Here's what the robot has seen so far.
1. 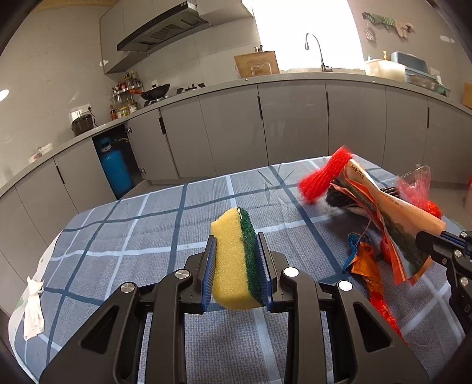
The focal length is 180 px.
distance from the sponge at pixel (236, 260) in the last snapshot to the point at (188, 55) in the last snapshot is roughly two hundred four centimetres
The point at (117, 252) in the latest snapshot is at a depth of twenty-seven centimetres.
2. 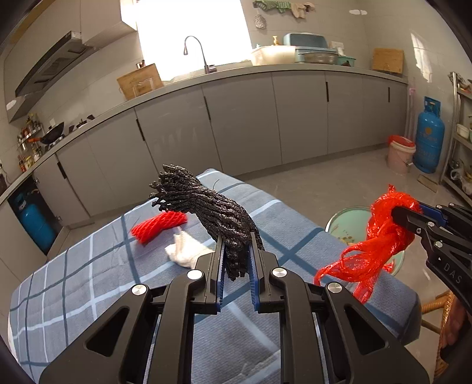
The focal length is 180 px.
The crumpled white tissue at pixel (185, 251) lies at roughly twenty-five centimetres from the camera.
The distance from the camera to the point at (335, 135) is one hundred twenty centimetres.
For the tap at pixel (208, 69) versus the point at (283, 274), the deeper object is the tap at pixel (208, 69).
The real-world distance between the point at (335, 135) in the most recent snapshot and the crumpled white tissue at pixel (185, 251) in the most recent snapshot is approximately one hundred thirty-nine centimetres.
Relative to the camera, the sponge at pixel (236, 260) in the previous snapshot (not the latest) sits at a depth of eleven centimetres.
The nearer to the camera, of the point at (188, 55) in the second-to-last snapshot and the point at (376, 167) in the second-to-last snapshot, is the point at (376, 167) in the second-to-last snapshot.
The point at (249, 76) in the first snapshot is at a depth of one hundred thirty-two centimetres.
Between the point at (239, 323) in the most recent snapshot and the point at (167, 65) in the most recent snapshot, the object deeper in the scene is the point at (167, 65) in the most recent snapshot.
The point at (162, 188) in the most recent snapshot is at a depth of fifteen centimetres.
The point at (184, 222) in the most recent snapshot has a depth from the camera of thirty-three centimetres.
